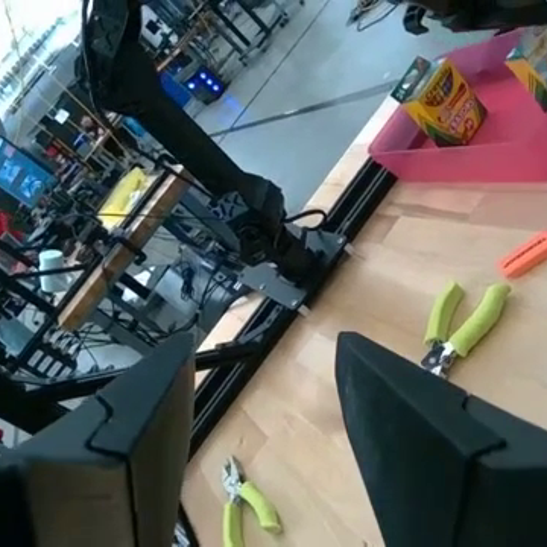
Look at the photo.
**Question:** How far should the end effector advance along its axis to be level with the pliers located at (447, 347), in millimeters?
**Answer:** 297 millimeters in the pointing direction.

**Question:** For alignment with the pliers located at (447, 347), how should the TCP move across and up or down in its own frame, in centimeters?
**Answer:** Move the gripper 19 centimeters right and 17 centimeters down.

